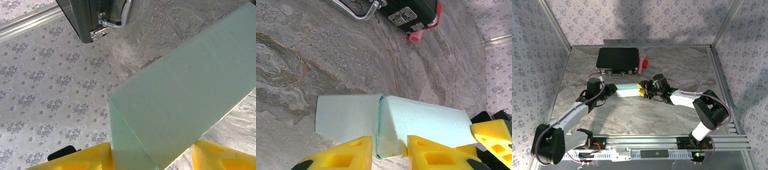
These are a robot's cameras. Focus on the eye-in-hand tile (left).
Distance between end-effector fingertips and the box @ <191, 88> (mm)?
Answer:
35 mm
